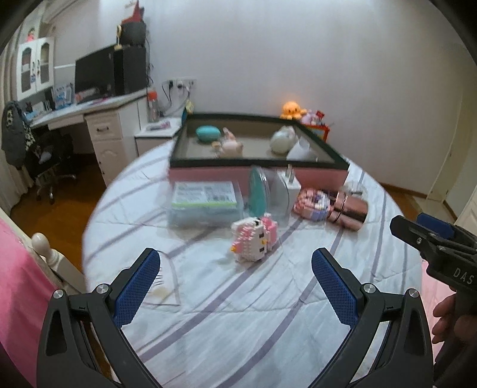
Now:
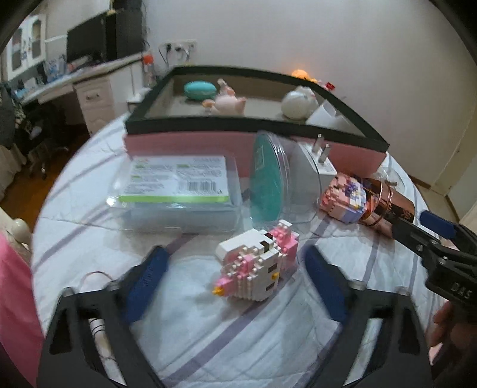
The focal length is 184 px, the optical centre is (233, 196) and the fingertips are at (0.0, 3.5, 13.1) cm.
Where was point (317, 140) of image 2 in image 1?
[288, 168]
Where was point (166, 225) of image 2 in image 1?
[200, 221]
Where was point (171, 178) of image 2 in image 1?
[203, 194]
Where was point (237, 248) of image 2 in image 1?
[242, 224]
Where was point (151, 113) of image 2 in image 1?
[179, 154]
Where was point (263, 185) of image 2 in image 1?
[255, 198]
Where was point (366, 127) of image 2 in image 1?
[333, 154]
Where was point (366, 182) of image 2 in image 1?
[331, 193]
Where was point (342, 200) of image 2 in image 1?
[309, 205]
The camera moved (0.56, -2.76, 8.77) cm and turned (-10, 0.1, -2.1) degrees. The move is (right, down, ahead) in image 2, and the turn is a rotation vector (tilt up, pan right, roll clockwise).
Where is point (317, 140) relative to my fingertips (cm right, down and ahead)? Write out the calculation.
Match in image 1: (288, 168)
Lens distortion: too large to triangulate
Depth by eye ~ 12.5 cm
Right of the camera ~ 6.4 cm
Down from the camera ~ -4.2 cm
From the fingertips = (right, down, depth) - fingertips = (6.4, -4.2, 12.5) - (0.0, 3.5, 13.1) = (6.4, -7.7, -0.6) cm
Between the fingers? no
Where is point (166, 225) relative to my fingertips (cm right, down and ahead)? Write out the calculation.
Match in image 1: (200, 221)
Lens distortion: small
Corrected for the turn = (200, 221) rotated by (10, -0.1, 2.1) degrees = (200, 188)
Shift in y = 188 - 225 = -37 px
Pixels from centre = 188 - 196 = -8 px
Depth = (focal length * move down - pixels from centre * move ahead) / shift = (184 * (-2.76) - (-8) * 8.77) / (-37) = (-507.84 - (-70.16)) / (-37) = -437.68 / (-37) = 11.8 cm
Right of the camera ~ -4.6 cm
Down from the camera ~ 1.9 cm
From the fingertips = (right, down, depth) - fingertips = (-4.6, 1.9, 11.8) - (0.0, 3.5, 13.1) = (-4.6, -1.6, -1.3) cm
Between the fingers? maybe
